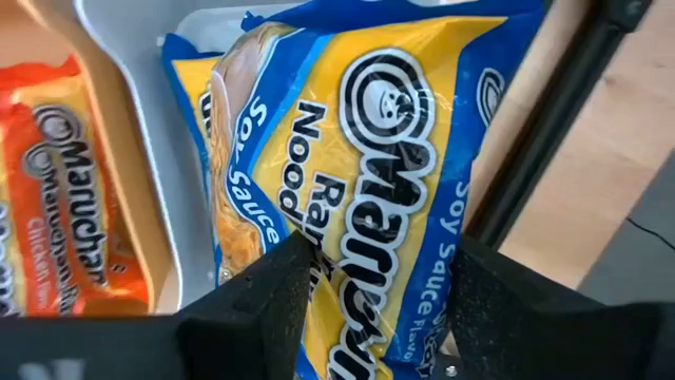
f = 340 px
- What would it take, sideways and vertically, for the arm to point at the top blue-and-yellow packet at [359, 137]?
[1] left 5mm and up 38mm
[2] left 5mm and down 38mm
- 1
